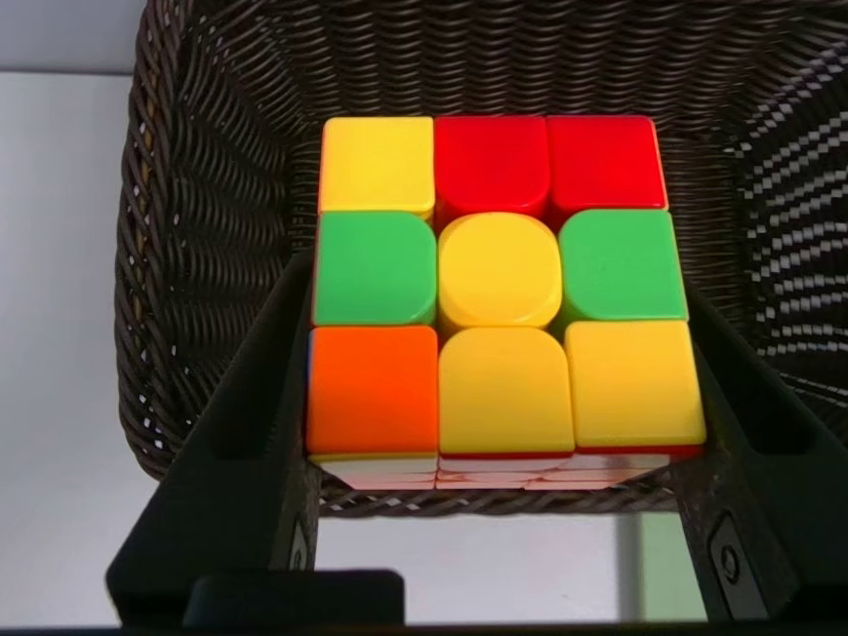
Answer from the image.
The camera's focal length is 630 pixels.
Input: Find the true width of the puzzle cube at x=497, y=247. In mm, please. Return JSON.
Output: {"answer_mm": 19}
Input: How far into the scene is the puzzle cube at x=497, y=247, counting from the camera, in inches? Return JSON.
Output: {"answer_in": 4.0}
